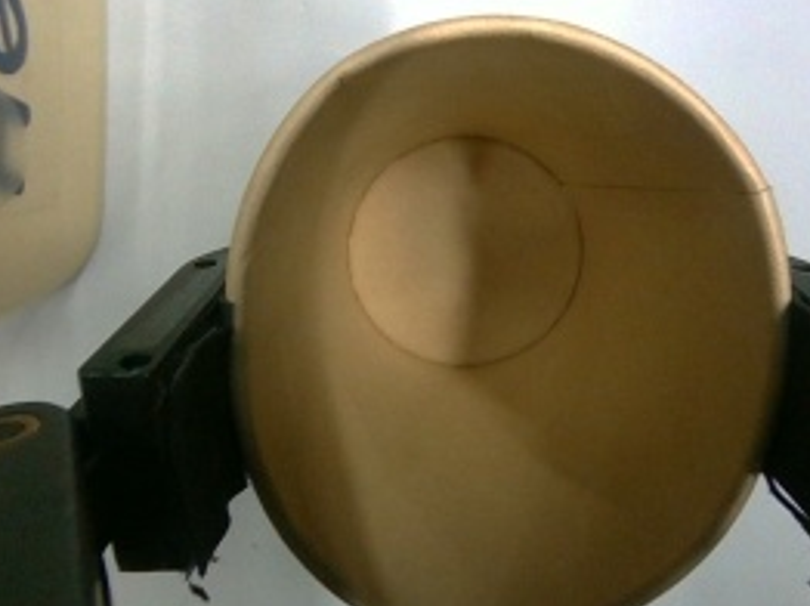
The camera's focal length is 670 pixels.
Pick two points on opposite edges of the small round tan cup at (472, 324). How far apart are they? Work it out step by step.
True size ≈ 5.9 cm
Edge pixels: (239, 324), (780, 324)
Size in pixels = 780 - 239 = 541 px
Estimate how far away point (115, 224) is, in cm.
17.2
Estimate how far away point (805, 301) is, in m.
0.07
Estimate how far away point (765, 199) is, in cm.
6.9
